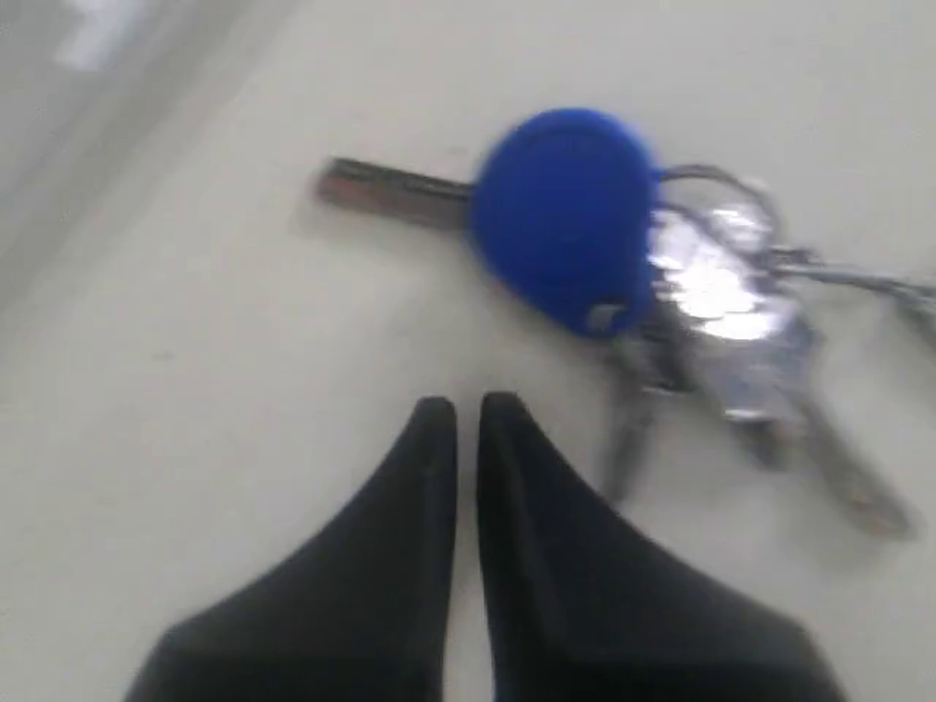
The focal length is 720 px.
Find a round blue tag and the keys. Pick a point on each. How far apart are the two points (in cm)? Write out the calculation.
Round blue tag: at (563, 221), depth ~ 12.1 cm
Keys: at (717, 315), depth ~ 12.0 cm
Difference in the image plane ~ 3.0 cm
Depth difference = 12.1 - 12.0 = 0.1 cm
Distance = sqrt(difference in the image plane**2 + depth difference**2) = sqrt(3.0**2 + 0.1**2) = 3.0 cm
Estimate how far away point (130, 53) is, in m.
0.144
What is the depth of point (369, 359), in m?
0.130
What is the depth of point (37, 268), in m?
0.141
